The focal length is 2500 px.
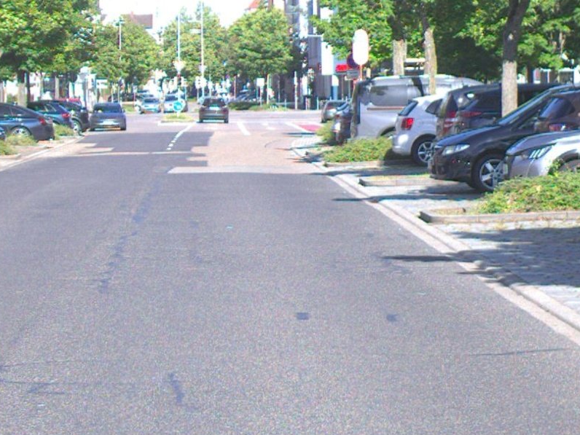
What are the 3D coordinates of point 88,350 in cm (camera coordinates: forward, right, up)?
(1455, -118, -77)

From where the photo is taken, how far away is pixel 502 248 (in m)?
22.9

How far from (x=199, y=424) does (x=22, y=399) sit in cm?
128

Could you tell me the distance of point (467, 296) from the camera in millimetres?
18065

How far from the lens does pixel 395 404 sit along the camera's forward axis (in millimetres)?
12036

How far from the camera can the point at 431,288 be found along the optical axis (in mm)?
18779

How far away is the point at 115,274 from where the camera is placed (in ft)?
66.4

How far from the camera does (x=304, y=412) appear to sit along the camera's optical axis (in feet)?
38.0

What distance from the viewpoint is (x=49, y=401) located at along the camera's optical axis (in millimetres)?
12213

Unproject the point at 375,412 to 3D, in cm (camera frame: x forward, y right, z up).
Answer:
(1167, 40, -90)

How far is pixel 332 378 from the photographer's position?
1300 cm

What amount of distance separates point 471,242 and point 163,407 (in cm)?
1253

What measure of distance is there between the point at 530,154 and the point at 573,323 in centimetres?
1561

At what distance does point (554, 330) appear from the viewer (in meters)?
15.7

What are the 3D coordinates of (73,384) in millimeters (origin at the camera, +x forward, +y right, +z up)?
(12838, -1109, -853)
